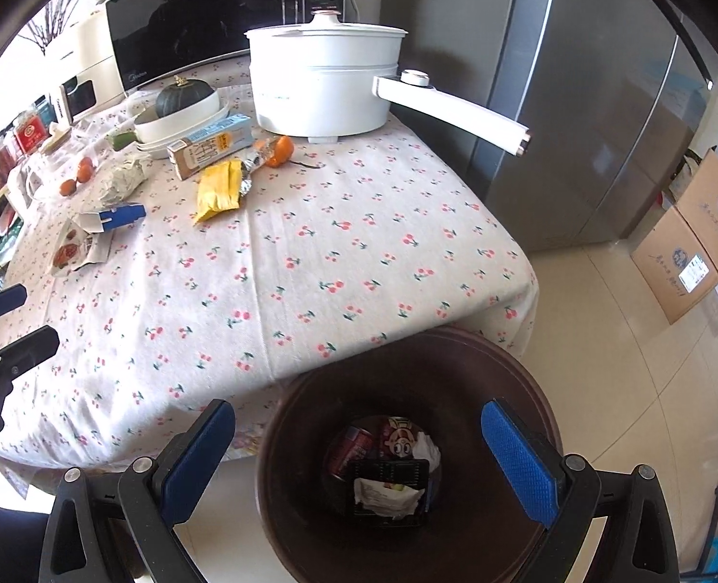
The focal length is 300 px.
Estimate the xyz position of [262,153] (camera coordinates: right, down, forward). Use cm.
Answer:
(-11.2, -16.3, 30.7)

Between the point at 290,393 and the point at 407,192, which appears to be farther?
the point at 407,192

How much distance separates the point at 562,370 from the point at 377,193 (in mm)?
550

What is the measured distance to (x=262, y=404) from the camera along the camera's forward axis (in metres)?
0.244

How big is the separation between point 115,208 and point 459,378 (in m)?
0.434

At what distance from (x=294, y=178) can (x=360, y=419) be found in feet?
1.188

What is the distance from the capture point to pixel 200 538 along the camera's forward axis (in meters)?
0.320

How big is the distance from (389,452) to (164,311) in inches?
14.23

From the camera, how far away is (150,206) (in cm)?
29.6

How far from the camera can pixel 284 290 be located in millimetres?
228

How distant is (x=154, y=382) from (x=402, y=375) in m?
0.262

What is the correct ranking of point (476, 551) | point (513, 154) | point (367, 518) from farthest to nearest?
point (367, 518)
point (513, 154)
point (476, 551)

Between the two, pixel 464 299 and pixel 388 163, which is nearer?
pixel 464 299

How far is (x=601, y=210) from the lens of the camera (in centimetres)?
57.0

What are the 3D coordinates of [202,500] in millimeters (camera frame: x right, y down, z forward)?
(-273, 353, 361)

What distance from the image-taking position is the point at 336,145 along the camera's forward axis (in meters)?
0.381

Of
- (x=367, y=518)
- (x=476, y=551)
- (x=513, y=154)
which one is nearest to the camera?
(x=476, y=551)

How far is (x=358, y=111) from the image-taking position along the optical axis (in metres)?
0.355

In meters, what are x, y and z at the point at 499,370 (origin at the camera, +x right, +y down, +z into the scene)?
(0.129, 0.070, 0.242)

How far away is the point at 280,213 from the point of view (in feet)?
0.934

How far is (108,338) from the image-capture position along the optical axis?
0.656ft

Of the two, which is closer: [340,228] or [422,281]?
[422,281]

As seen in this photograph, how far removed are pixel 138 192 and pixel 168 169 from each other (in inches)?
2.19
